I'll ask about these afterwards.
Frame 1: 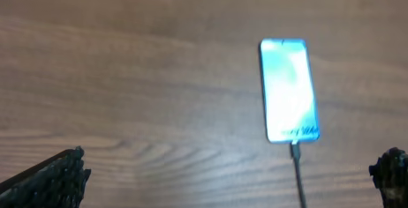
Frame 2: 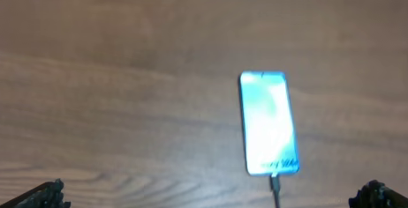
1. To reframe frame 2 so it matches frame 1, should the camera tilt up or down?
down
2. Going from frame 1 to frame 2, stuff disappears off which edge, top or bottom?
bottom
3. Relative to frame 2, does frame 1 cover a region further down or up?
down
